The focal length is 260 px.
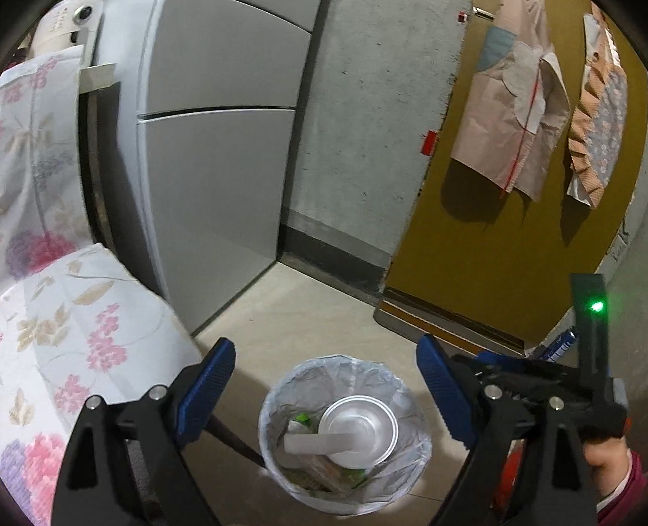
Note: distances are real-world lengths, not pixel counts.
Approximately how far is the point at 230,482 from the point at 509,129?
40.97 inches

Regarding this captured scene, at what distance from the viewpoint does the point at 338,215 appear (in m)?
0.91

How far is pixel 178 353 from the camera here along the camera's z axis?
17.4 centimetres

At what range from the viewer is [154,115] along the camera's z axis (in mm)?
313

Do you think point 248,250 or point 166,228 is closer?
point 166,228

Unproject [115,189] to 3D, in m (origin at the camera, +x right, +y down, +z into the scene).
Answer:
(-0.476, -0.176, 0.419)

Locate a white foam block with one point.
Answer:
[305,443]

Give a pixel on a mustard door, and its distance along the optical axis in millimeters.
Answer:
(512, 227), 606 millimeters

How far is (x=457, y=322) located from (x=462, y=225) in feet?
1.35

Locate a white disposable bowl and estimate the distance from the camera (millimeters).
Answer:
[359, 429], 422 millimeters

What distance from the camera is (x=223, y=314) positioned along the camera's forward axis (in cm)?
77.4

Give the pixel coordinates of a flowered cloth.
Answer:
(65,346)

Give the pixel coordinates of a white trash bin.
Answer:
[280,462]

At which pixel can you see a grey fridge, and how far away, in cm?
(210, 152), 47.6 cm

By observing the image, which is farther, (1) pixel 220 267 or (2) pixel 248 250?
(2) pixel 248 250

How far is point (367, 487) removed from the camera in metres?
0.30

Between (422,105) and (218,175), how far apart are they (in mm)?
601

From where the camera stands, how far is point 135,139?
1.086ft

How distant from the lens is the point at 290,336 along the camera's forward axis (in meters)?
0.77

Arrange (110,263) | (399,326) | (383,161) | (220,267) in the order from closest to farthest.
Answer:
(110,263) → (220,267) → (383,161) → (399,326)

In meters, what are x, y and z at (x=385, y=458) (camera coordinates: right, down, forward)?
(0.109, 0.347, 0.345)

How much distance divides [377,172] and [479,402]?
80.3 centimetres

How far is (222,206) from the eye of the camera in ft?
1.96
